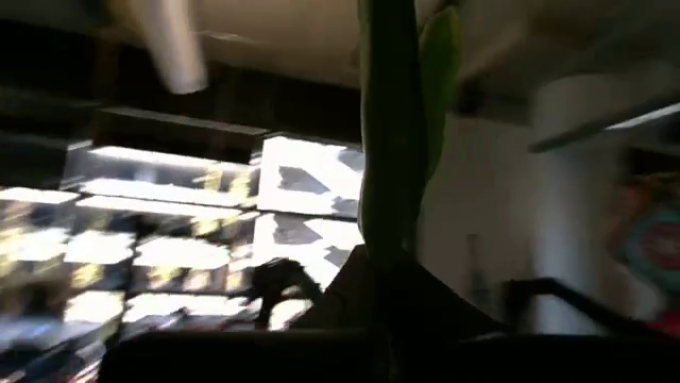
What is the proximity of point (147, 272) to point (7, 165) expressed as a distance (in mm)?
1175

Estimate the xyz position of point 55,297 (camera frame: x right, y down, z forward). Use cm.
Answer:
(-205.3, 72.8, 243.2)

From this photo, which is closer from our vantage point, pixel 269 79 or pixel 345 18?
pixel 345 18

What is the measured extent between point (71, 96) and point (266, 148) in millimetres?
1414

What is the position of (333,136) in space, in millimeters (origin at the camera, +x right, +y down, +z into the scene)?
(-86, -498, 2937)

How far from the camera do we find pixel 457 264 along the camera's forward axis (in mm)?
2927

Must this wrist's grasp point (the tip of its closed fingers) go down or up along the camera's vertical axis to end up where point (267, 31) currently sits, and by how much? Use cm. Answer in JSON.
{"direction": "up", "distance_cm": 117.8}

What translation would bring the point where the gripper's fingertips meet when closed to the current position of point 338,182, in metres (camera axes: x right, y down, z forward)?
(-0.053, -0.132, 2.947)

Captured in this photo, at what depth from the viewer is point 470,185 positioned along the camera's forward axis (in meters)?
2.989

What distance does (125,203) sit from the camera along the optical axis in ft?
8.525

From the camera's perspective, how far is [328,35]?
2.419 m

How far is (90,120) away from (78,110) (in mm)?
109

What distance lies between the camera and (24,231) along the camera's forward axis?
95.31 inches

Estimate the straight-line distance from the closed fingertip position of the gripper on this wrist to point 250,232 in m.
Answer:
2.831

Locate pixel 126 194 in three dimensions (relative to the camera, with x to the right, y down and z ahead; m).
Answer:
(-1.650, -0.009, 2.607)

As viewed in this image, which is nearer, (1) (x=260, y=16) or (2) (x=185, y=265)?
(1) (x=260, y=16)

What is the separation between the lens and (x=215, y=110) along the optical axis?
8.820ft

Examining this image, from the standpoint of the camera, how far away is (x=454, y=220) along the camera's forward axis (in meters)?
2.983

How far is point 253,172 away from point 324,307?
2.896 metres

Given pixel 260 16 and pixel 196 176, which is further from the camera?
pixel 196 176

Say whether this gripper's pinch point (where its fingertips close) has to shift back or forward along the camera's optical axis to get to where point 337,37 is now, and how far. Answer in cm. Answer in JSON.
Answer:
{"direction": "forward", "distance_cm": 232.3}

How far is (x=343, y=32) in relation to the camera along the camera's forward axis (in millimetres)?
2377

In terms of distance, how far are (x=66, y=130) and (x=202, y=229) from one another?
1178 millimetres

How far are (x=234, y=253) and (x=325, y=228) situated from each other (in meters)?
0.782

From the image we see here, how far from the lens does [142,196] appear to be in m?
2.635
